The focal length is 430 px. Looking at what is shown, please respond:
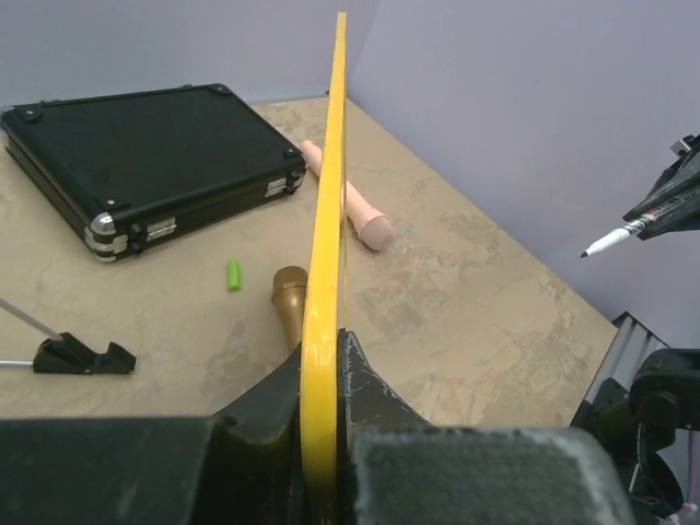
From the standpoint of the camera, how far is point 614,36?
2.042 ft

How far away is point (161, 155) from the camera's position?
1.612ft

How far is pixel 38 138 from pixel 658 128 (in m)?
0.807

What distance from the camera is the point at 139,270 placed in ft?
1.482

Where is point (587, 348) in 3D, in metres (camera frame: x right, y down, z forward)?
(0.357, 0.127, 0.654)

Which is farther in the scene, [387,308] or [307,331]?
[387,308]

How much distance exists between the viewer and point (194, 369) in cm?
40.4

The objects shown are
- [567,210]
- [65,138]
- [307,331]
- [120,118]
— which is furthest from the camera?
[567,210]

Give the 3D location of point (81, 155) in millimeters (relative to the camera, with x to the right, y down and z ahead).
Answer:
(-291, -116, 446)

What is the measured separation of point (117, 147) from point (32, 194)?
0.105m

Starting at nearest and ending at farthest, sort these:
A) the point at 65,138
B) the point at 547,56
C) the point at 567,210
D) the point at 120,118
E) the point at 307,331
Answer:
the point at 307,331 < the point at 65,138 < the point at 120,118 < the point at 547,56 < the point at 567,210

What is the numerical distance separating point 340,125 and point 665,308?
0.782 metres

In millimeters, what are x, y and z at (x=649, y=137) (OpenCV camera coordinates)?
(442, -195, 637)

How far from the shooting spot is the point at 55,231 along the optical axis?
17.51 inches

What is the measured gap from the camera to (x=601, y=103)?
662mm

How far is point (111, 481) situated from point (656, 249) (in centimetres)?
82.4

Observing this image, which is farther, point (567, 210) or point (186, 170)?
point (567, 210)

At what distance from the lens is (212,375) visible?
40.6 cm

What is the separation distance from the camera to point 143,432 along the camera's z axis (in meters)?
0.040

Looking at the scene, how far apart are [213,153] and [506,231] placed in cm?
55.9

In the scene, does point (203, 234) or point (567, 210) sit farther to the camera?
point (567, 210)

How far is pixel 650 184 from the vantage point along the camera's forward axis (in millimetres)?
657

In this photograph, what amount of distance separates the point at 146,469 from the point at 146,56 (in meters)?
0.684
